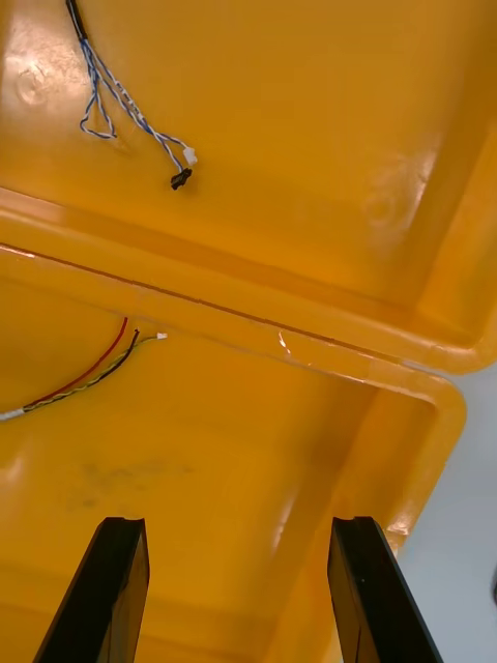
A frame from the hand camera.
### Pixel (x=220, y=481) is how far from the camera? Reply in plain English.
From the lens, pixel (x=220, y=481) is about 11.4 inches away.

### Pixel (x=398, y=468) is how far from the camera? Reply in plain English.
The depth of pixel (x=398, y=468) is 9.1 inches.

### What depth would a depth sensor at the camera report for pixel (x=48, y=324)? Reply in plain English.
The distance between the lens and pixel (x=48, y=324) is 10.2 inches.

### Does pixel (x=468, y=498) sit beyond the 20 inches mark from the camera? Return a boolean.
False

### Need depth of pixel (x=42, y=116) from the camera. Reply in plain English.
Looking through the camera, pixel (x=42, y=116) is about 8.9 inches away.

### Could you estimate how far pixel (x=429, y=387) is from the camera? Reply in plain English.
The distance from the camera to pixel (x=429, y=387) is 8.0 inches.

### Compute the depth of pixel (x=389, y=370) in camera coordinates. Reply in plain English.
From where the picture was taken, pixel (x=389, y=370) is about 7.9 inches away.

